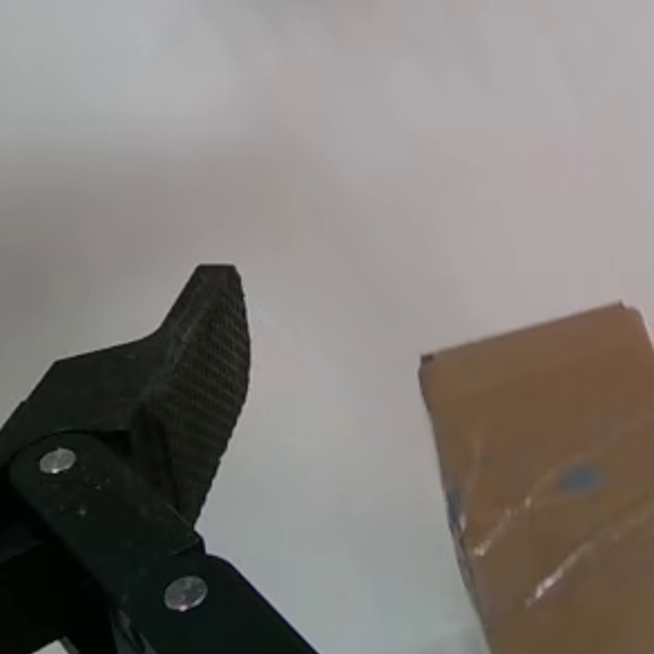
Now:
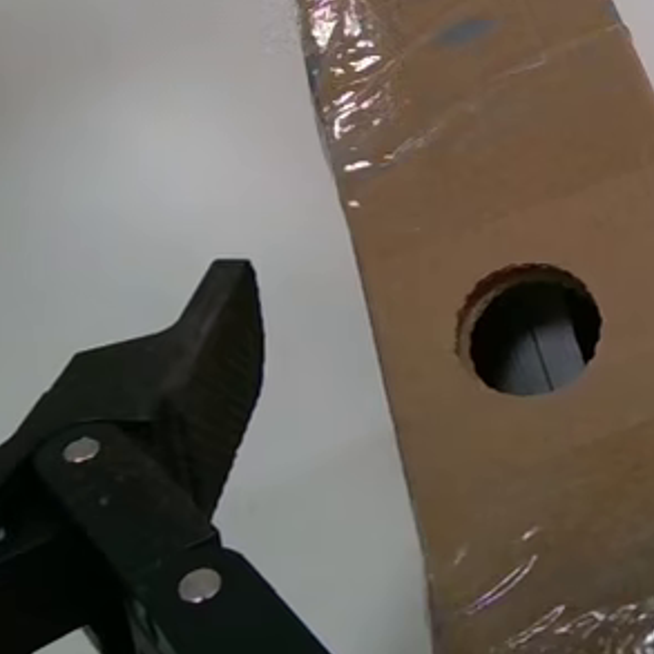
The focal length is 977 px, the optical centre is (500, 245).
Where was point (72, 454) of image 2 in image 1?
on the gripper
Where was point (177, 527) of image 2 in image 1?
on the gripper
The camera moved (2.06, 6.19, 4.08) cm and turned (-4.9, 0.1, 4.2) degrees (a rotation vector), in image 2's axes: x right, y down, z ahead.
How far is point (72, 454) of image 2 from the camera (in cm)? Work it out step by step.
Match in image 1: it moves with the camera, so can't triangulate
Depth ≈ 10.2 cm
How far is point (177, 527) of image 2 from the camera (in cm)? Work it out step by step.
Match in image 1: it moves with the camera, so can't triangulate
Depth ≈ 9.2 cm
